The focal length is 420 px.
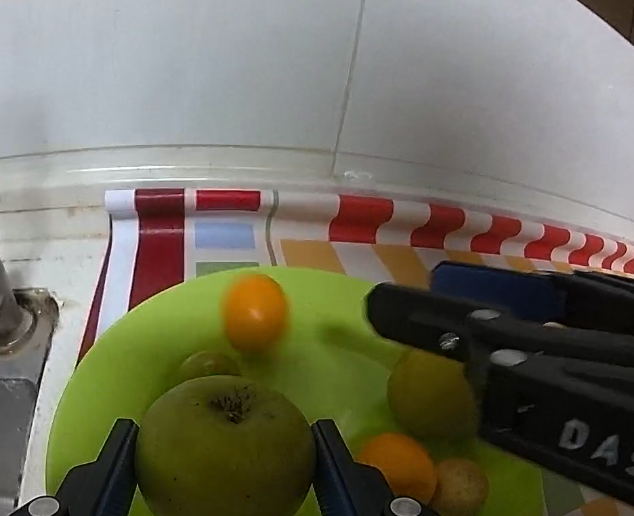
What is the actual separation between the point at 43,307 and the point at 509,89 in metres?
0.369

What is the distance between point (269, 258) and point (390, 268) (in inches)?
3.44

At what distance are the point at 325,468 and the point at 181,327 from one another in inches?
4.71

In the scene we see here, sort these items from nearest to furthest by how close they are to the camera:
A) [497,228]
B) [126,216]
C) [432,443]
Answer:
[432,443] → [126,216] → [497,228]

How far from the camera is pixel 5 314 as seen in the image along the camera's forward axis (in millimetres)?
185

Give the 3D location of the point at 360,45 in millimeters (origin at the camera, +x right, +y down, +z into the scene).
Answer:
(34, -139, 248)

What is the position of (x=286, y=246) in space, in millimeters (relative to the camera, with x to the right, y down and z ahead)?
(-21, -8, 291)

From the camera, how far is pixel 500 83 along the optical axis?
0.933ft

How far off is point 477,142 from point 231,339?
25.1cm

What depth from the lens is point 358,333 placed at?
22.1 centimetres

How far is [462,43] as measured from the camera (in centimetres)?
25.9

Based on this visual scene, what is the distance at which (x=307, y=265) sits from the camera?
0.917 feet

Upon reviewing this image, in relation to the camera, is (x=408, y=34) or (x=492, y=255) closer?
(x=408, y=34)

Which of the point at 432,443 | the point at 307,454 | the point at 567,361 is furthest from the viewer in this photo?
the point at 432,443

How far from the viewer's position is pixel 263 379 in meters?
0.189

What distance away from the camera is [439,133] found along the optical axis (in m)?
0.302

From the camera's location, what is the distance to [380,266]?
0.297 meters

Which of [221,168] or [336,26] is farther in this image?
[221,168]

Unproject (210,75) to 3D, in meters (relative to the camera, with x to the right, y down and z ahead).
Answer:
(-0.060, -0.116, 0.237)

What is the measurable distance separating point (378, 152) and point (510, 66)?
0.134 metres

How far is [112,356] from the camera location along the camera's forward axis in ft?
0.527

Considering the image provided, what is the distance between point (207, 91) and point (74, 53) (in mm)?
88

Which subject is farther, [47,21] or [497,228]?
[497,228]
